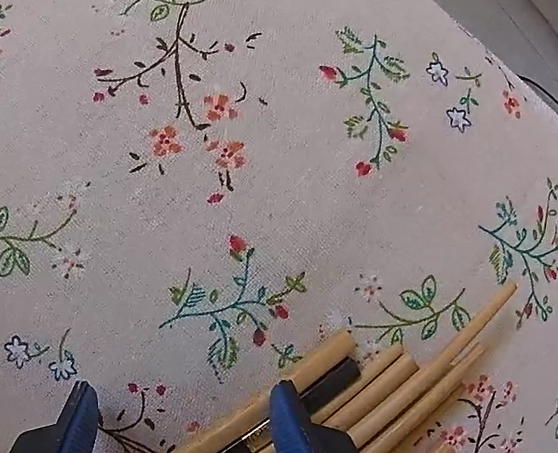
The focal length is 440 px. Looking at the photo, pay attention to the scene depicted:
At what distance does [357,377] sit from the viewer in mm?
131

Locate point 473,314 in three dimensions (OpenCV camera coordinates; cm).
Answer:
(6.9, 2.8, 14.3)

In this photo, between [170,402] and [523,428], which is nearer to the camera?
[170,402]

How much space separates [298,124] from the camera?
0.458ft

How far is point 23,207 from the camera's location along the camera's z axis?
12.0 centimetres

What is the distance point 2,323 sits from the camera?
4.47 inches

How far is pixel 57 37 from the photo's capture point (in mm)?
129

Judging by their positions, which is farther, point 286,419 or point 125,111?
point 125,111

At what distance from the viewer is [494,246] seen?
0.148 meters

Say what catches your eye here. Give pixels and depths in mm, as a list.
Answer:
- floral-clothed bench (184,139): 132 mm

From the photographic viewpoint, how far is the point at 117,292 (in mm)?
122

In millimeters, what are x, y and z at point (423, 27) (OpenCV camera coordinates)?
(59, -78, 155)

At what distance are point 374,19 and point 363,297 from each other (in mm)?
100

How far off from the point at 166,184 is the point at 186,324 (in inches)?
1.65

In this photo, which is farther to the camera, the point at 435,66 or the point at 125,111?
the point at 435,66

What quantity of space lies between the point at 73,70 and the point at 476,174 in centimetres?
14.2

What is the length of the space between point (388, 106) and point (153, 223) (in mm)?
87

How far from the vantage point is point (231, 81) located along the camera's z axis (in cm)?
13.8
